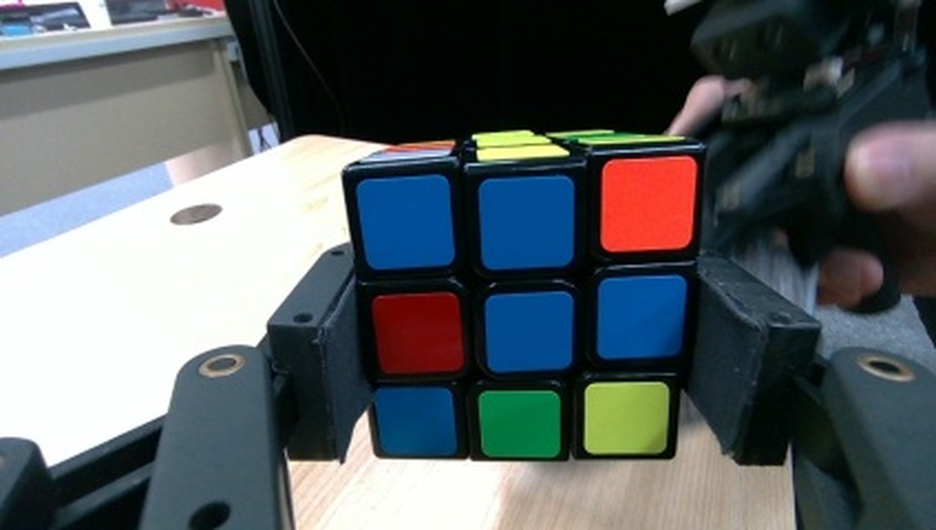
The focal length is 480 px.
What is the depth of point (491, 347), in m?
0.087
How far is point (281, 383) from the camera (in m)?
0.071
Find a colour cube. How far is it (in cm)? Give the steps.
Pixel: (524, 230)
Opposite edges: (358, 294), (694, 294)
Size in pixels = 694 - 358 = 336 px
Physical size: about 5.9 cm
Depth = focal length * physical size / size in pixels = 480 * 5.9 / 336 = 8.4 cm
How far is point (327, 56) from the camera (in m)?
1.402
